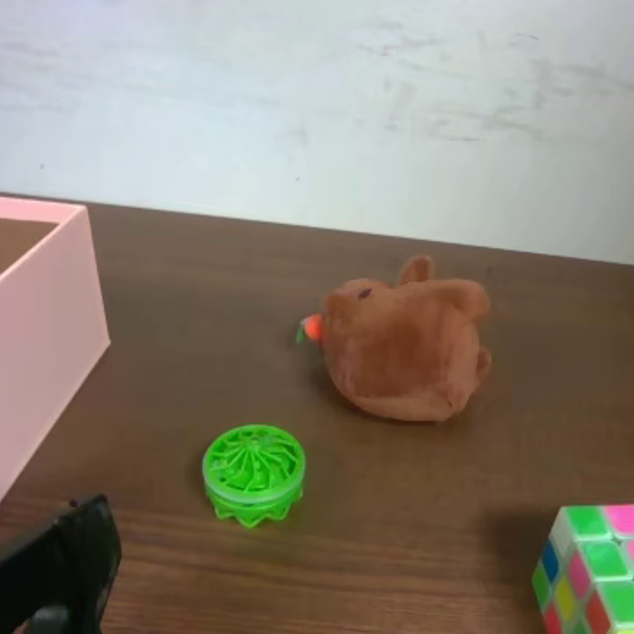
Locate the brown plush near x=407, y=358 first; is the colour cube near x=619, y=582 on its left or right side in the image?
right
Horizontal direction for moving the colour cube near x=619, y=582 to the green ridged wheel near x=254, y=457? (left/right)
left
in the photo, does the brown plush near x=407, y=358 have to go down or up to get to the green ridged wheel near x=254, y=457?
down
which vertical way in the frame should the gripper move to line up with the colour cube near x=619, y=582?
down
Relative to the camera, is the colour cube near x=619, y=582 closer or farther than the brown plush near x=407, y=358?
closer
